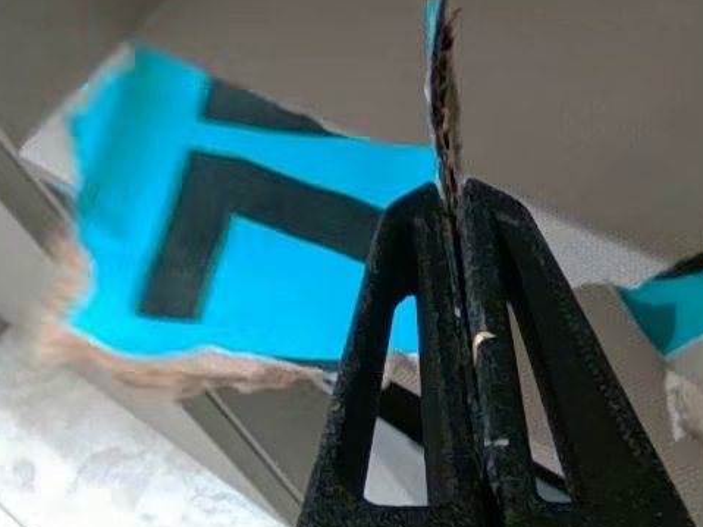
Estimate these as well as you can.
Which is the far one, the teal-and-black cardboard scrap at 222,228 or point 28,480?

Point 28,480

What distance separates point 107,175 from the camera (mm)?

Roughly 198 mm

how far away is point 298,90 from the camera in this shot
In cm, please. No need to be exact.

Roughly 34 cm

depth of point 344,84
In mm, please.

Roughly 337 mm

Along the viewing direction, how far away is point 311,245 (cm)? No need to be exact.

Roughly 18 cm

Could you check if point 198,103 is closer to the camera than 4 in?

No

